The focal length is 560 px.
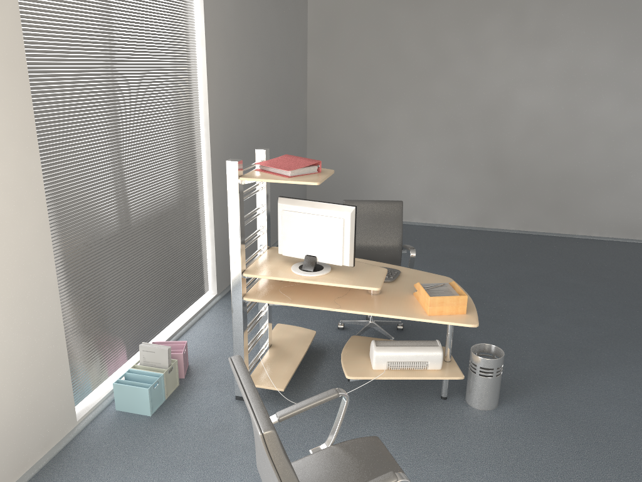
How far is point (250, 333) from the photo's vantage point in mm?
4519

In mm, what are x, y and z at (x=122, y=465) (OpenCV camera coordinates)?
(-1079, 1223, 3024)

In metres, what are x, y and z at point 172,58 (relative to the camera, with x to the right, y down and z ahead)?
(-1.11, -1.36, 4.14)

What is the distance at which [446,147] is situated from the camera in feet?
23.9

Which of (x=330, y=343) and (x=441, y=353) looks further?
(x=330, y=343)

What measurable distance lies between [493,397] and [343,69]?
5042mm

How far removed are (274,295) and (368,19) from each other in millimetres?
4886

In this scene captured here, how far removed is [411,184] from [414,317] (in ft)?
15.1

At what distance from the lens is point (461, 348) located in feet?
14.2

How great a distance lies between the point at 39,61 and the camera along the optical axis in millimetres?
2870

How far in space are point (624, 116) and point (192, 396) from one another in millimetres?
5960

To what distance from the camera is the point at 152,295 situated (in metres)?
4.15

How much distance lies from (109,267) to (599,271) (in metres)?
5.00

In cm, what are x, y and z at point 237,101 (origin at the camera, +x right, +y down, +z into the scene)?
(-78, -131, 524)

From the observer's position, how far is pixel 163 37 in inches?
158

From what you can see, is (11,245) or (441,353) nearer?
(11,245)

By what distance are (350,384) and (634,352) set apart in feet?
7.49

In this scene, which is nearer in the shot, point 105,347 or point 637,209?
point 105,347

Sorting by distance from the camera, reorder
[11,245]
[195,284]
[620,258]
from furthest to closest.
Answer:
1. [620,258]
2. [195,284]
3. [11,245]

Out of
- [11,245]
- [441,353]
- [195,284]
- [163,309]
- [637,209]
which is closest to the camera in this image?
[11,245]

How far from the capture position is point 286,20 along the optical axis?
6.42 metres

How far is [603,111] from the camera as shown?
6711mm

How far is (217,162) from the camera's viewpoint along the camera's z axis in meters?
4.92
